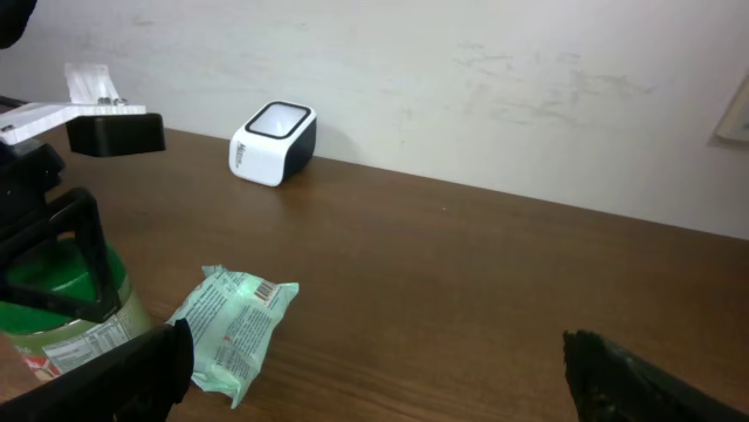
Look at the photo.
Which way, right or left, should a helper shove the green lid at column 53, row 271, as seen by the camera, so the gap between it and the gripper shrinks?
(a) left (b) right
b

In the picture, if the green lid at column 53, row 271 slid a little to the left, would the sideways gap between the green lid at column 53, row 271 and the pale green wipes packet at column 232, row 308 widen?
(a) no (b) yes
b

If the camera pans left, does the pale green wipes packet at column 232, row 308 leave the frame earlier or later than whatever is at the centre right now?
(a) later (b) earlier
a

